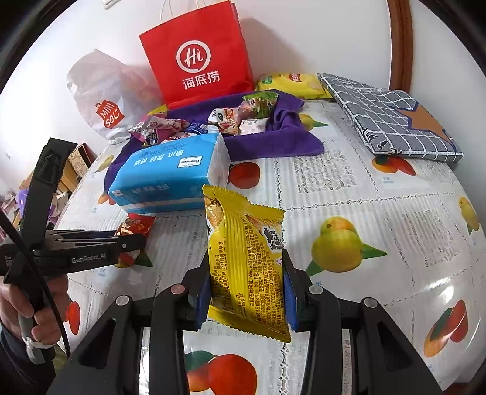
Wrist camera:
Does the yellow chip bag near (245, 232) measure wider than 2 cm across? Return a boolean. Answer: true
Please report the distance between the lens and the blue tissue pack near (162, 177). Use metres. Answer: about 0.188 m
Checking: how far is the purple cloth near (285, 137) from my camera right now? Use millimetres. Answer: about 242 mm
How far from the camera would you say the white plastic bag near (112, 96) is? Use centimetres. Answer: about 32.7 cm
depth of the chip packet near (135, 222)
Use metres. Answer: about 0.203 m
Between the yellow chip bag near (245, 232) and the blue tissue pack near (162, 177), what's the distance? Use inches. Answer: about 5.6 in
